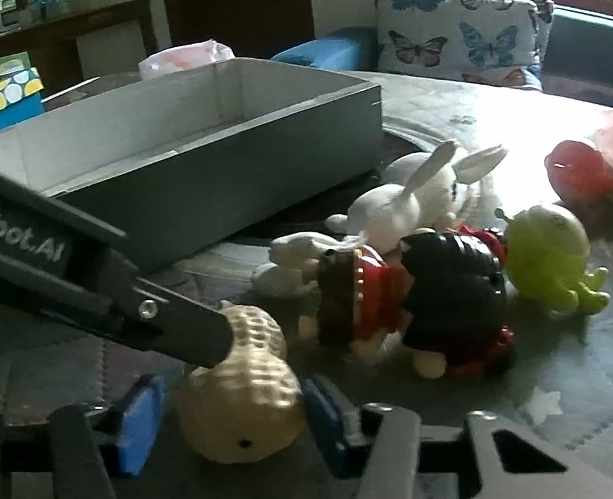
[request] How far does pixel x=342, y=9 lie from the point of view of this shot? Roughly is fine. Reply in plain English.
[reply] 196 centimetres.
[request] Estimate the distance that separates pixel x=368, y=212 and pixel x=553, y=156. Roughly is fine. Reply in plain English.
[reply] I get 16 centimetres.
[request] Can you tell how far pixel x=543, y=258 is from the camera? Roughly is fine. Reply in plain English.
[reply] The camera is 21 centimetres from pixel x=543, y=258.
